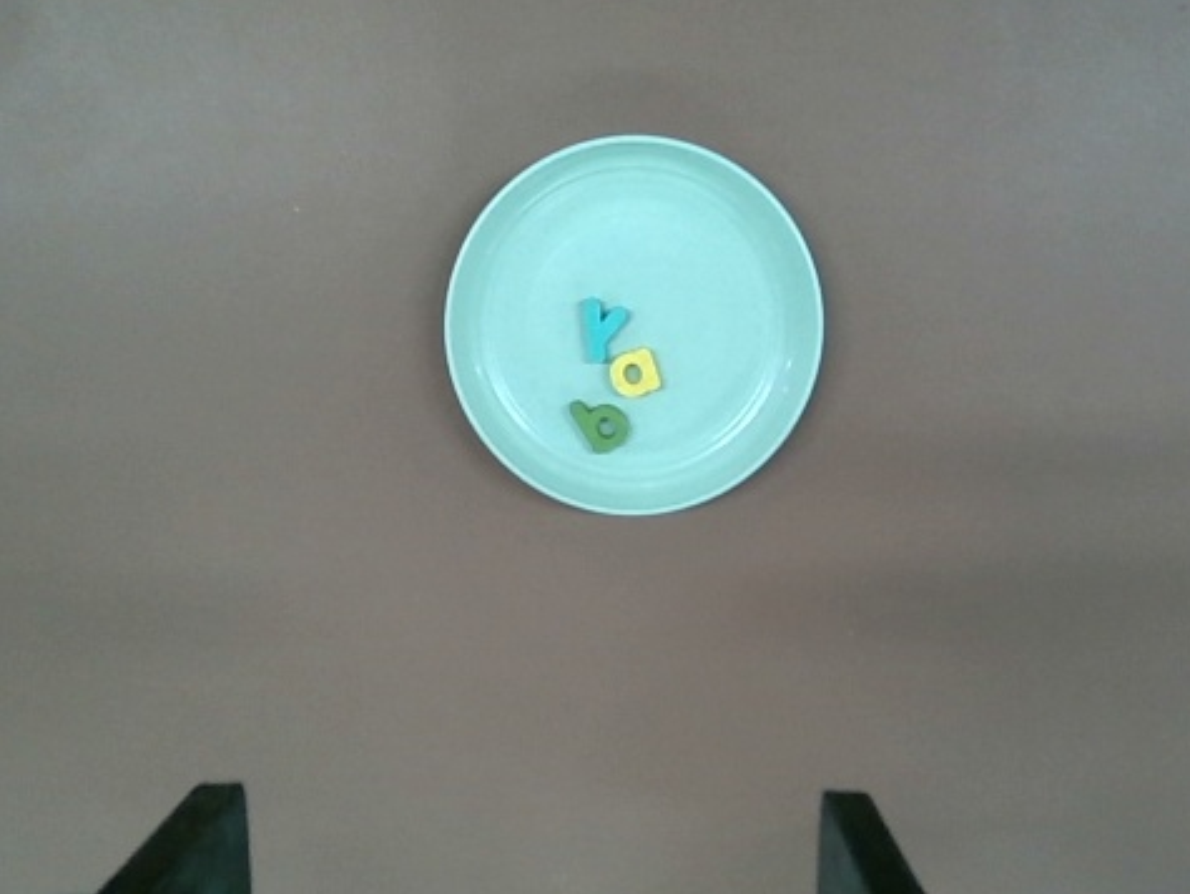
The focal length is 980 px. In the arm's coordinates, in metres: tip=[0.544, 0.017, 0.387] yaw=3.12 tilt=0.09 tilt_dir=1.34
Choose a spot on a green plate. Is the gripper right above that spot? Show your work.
Green plate: at (646, 227)
Going straight down, the gripper lands at: (592, 427)
Error right in the image ≈ 0.030 m
Error up in the image ≈ 0.108 m
Image right, in the arm's axes = (cos(yaw), sin(yaw)) = (cos(3.12), sin(3.12)) = (-1.000, 0.022)
Image up, in the arm's axes = (-sin(yaw), cos(yaw)) = (-0.022, -1.000)
Move = error right × image right + error up × image up = 0.030 × (-1.000, 0.022) + 0.108 × (-0.022, -1.000) = (-0.032, -0.107) m
Target = tip + move = (0.544, 0.017) + (-0.032, -0.107) = (0.512, -0.090) m
Length of the move = √((-0.032)² + (-0.107)²) = 0.112 m
Lined up (within 0.02 m)? 0.112 ≥ 0.02, so no
